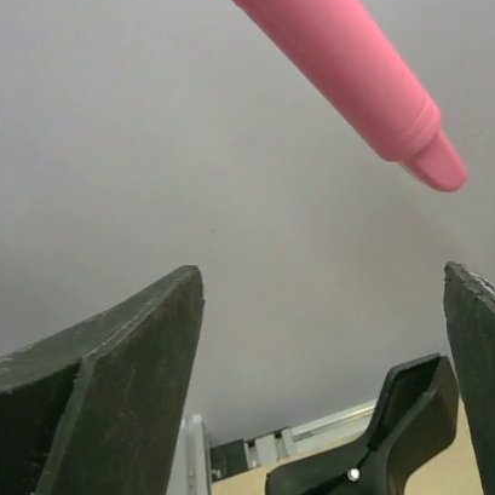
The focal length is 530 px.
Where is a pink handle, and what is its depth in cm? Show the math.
Position in the image: (322, 24)
Endpoints: (293, 63), (360, 2)
Size in pixels = sqrt((360 - 293)**2 + (63 - 2)**2) = 91 px
Real size ~ 3.0 cm
Depth = focal length * real size / size in pixels = 530 * 3.0 / 91 = 17.5 cm
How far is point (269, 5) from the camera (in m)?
0.166
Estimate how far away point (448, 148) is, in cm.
22.4
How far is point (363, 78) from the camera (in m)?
0.185
